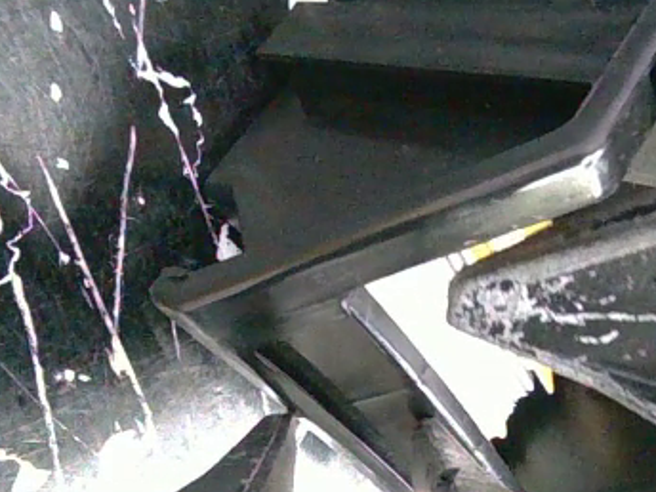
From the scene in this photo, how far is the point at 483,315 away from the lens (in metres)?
0.124

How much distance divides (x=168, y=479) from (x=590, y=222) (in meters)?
0.101

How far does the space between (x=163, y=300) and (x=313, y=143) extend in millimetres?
37

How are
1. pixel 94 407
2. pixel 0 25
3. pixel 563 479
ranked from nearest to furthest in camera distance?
1. pixel 0 25
2. pixel 94 407
3. pixel 563 479

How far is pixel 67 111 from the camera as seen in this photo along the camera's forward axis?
0.411ft

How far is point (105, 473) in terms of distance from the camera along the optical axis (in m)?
0.144

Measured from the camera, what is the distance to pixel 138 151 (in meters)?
0.135

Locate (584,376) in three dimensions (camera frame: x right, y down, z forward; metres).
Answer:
(0.043, 0.022, 0.123)

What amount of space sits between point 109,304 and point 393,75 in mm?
65

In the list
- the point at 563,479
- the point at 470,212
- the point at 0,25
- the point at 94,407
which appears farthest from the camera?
the point at 563,479

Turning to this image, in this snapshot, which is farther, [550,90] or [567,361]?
[567,361]

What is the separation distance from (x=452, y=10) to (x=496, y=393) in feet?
0.290

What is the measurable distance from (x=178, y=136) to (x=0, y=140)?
0.032m

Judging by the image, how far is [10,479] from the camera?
0.430 ft

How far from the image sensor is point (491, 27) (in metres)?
0.116

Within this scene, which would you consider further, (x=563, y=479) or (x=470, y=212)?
(x=563, y=479)

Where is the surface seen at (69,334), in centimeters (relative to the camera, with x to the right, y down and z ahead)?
(-4.6, 1.6, 13.3)

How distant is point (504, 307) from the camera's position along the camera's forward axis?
0.120 meters

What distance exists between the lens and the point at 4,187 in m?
0.121

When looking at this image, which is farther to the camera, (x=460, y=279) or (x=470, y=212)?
(x=460, y=279)

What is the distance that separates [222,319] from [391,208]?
3.6 centimetres

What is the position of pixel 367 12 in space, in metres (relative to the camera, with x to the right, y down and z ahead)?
(0.007, -0.041, 0.137)

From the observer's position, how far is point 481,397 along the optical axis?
16.5 centimetres
